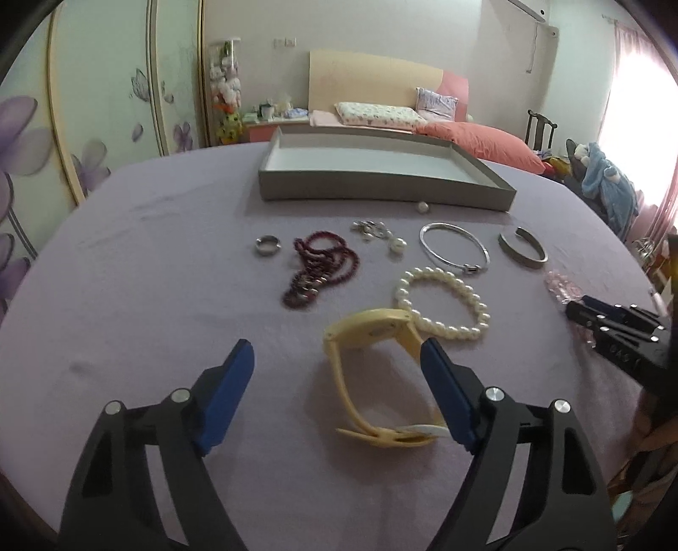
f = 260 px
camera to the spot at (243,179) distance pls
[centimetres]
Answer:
30.3 cm
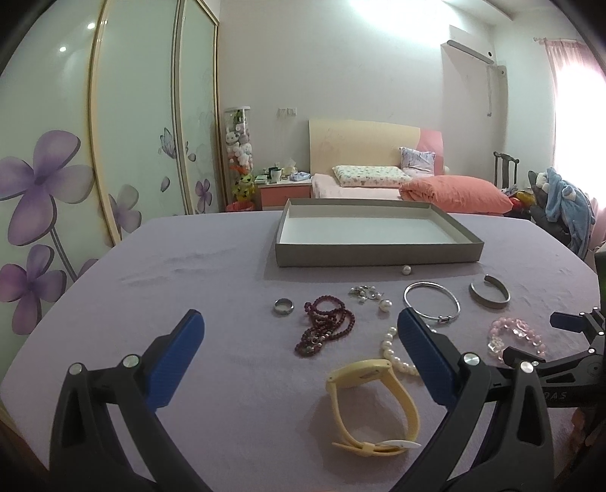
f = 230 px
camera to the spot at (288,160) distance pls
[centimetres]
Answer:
219.7 cm
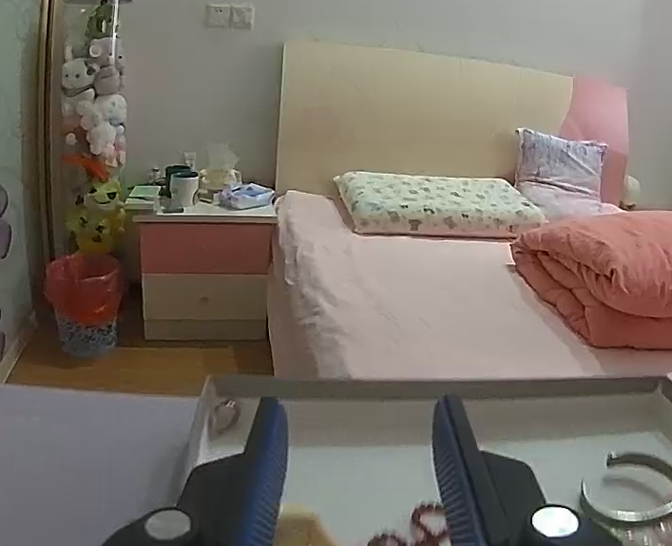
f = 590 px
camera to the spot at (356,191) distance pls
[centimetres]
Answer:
189.7 cm
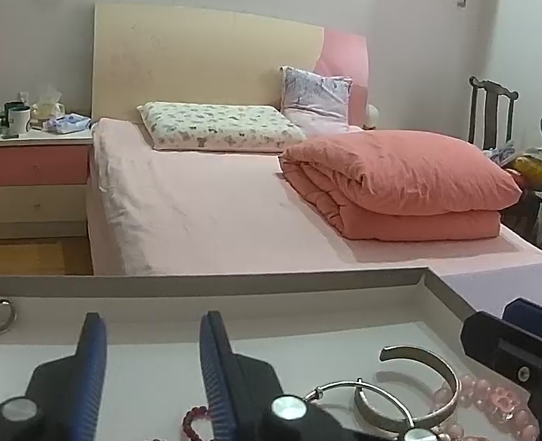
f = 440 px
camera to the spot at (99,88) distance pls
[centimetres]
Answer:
181.6 cm
